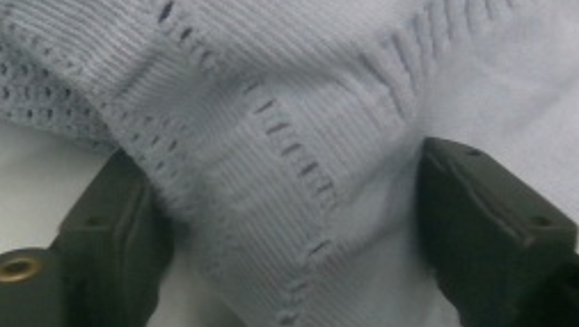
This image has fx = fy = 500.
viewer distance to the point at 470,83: 114 millimeters
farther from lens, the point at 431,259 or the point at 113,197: the point at 431,259
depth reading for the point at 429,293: 95 millimeters
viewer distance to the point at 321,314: 82 millimeters
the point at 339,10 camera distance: 78 millimeters
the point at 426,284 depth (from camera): 95 millimeters
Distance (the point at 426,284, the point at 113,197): 59 millimeters
